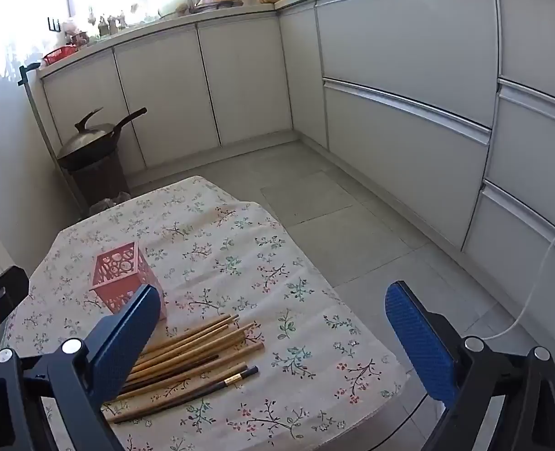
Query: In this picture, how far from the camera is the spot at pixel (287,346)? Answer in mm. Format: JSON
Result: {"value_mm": 322}
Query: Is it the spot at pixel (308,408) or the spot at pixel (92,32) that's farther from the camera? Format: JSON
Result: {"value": "spot at pixel (92,32)"}
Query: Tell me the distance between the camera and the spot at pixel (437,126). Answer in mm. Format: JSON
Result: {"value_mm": 553}
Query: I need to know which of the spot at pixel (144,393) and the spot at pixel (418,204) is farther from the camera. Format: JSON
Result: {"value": "spot at pixel (418,204)"}
